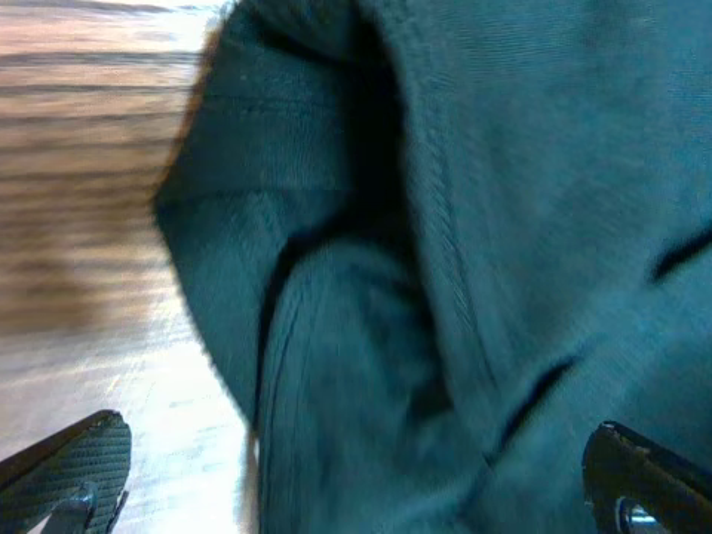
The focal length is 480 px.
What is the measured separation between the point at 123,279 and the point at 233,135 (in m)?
0.042

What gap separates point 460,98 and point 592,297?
0.067 meters

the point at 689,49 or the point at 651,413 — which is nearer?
the point at 689,49

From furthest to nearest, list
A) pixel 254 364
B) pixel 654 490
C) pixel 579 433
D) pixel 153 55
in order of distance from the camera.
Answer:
pixel 579 433 > pixel 254 364 > pixel 153 55 > pixel 654 490

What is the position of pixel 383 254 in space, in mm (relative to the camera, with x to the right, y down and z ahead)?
(7, -3, 126)

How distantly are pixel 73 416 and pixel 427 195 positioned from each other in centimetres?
10.2

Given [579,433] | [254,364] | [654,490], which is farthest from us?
[579,433]

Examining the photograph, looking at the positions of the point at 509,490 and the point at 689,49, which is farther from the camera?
the point at 509,490

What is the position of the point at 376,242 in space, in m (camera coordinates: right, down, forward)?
(0.005, -0.006, 0.125)

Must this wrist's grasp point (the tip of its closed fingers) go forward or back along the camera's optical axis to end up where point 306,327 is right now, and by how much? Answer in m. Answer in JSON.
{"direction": "forward", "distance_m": 0.032}

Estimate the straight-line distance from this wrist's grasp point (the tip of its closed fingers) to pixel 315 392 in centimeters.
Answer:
3.9

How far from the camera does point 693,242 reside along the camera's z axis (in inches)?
5.92

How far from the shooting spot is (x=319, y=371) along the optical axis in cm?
13.1

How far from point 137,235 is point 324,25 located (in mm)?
62

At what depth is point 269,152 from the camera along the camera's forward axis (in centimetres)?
11.2

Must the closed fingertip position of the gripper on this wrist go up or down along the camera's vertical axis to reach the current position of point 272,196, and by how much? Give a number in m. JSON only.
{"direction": "up", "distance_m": 0.051}

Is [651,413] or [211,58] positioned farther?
[651,413]

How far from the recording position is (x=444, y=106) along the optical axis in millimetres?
112

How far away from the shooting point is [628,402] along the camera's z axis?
0.536ft

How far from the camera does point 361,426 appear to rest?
0.138 metres

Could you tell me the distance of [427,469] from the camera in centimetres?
14.5

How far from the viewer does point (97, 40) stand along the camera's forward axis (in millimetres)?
97

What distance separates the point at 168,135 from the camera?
0.346ft

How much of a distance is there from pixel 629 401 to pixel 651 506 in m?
0.102

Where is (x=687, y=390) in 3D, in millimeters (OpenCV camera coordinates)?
(117, 44, 167)

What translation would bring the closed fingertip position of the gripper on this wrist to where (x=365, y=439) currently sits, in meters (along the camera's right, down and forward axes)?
(0.003, 0.016, 0.044)

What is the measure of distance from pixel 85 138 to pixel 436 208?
3.11 inches
